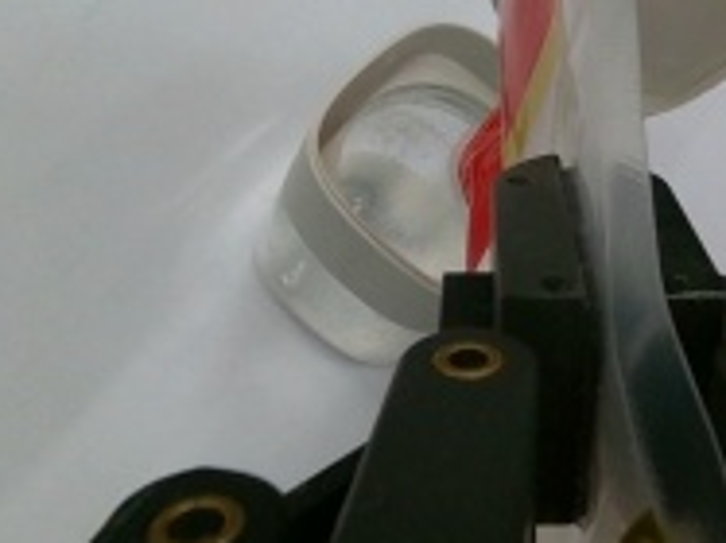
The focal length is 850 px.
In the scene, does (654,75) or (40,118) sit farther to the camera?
(40,118)

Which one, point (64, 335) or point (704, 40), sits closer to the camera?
point (704, 40)

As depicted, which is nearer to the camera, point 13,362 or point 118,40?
point 13,362

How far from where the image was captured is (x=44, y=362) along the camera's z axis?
290mm

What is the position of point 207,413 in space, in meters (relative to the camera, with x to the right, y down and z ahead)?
(-0.050, 0.047, 0.298)

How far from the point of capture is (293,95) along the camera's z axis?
1.099 feet

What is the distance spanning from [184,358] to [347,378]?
0.056 m

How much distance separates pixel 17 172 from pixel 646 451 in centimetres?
27.3

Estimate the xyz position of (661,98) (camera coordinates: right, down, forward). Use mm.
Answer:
(83, -48, 222)

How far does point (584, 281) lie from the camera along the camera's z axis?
8.6 cm

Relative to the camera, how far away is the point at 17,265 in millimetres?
296

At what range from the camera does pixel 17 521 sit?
278 mm

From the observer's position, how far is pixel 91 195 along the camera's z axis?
0.307m

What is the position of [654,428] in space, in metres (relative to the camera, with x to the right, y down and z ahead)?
(0.027, 0.014, 0.075)

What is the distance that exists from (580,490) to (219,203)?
245 mm

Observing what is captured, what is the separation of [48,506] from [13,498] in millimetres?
10

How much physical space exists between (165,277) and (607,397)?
24.1 cm

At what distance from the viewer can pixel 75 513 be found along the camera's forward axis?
28.2 centimetres

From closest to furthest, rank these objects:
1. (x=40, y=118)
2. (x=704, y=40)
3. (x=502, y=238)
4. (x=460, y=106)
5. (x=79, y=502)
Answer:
(x=502, y=238)
(x=704, y=40)
(x=460, y=106)
(x=79, y=502)
(x=40, y=118)

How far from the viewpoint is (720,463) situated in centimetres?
6.9

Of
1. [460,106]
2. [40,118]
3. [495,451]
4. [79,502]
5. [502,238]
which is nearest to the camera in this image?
[495,451]

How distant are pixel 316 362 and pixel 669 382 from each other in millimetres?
240

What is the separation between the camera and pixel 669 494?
0.072 metres
